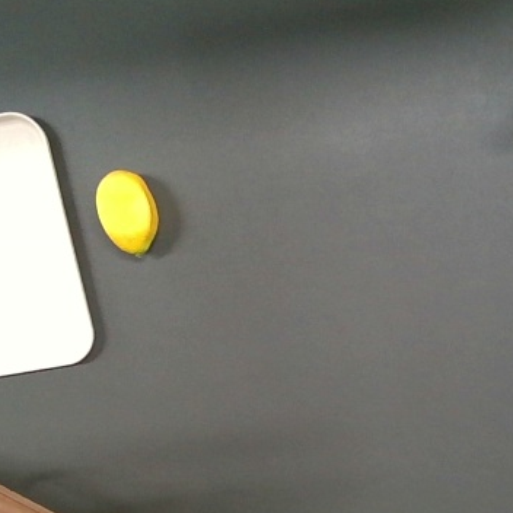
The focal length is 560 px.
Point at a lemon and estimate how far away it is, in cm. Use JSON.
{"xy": [126, 207], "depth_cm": 55.8}
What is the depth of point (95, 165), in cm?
58.9
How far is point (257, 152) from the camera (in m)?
0.588
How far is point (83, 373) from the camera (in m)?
0.631
